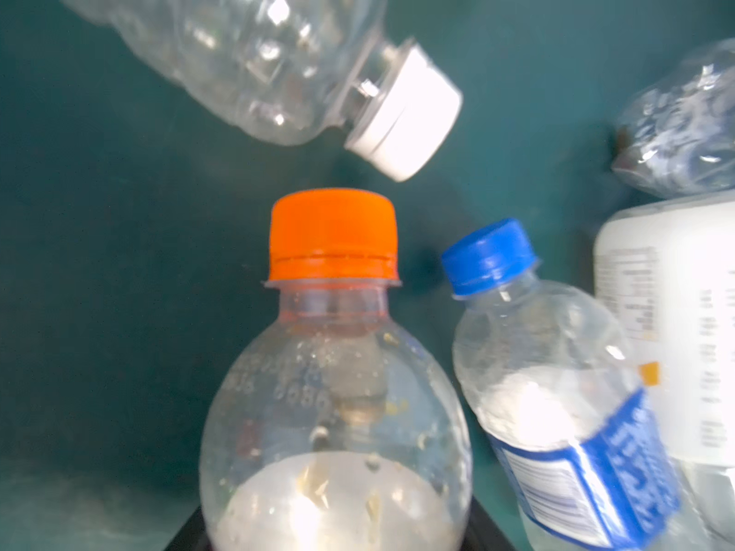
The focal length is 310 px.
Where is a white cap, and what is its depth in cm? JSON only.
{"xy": [401, 136], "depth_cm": 8.6}
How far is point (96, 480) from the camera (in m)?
0.097
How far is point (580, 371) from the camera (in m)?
0.099
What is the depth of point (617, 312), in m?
0.148
